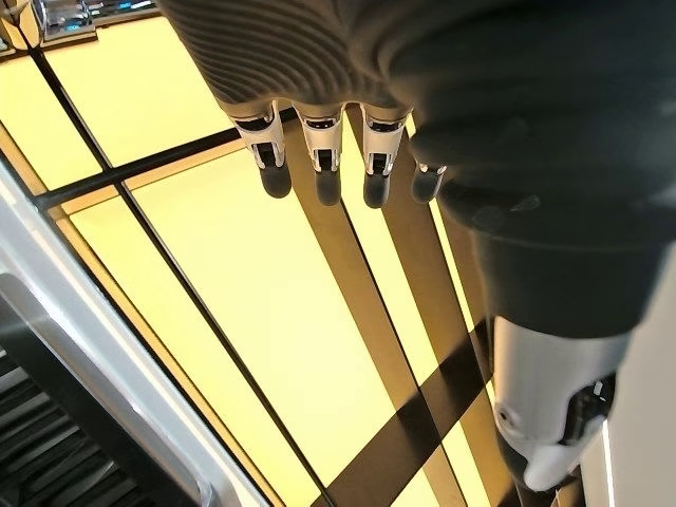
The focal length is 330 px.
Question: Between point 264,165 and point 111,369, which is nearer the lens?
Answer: point 264,165

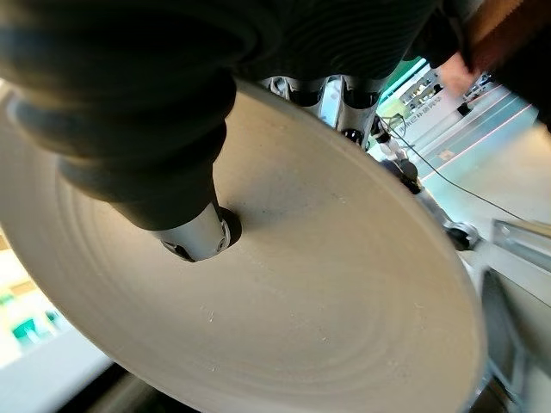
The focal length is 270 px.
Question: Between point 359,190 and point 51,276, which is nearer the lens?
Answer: point 359,190

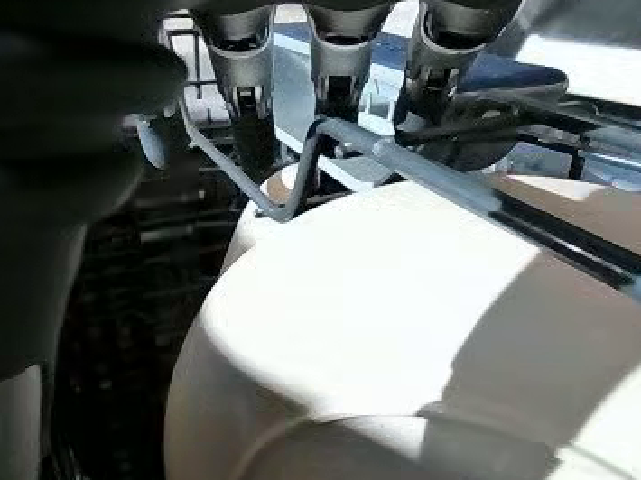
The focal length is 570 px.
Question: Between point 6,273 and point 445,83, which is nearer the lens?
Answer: point 6,273

